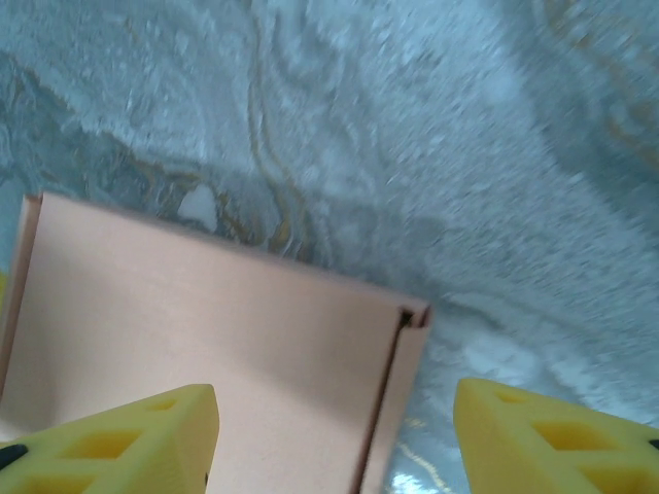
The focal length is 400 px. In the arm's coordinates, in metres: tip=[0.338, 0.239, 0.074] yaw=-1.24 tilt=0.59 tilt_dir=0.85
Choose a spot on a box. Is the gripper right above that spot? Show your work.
Box: pixel (129, 308)
Spot straight below the gripper: (359, 377)
Gap right in the image ≈ -0.079 m
Gap up in the image ≈ 0.020 m
Image right, in the arm's axes = (cos(yaw), sin(yaw)) = (cos(-1.24), sin(-1.24)) = (0.325, -0.946)
Image up, in the arm's axes = (-sin(yaw), cos(yaw)) = (0.946, 0.325)
Move = gap right · image right + gap up · image up = -0.079 · (0.325, -0.946) + 0.020 · (0.946, 0.325) = (-0.007, 0.081) m
New position = tip + move = (0.338, 0.239) + (-0.007, 0.081) = (0.331, 0.320) m
Length of the move = √((-0.007)² + 0.081²) = 0.081 m
Lined up (within 0.02 m)? 0.081 ≥ 0.02, so no
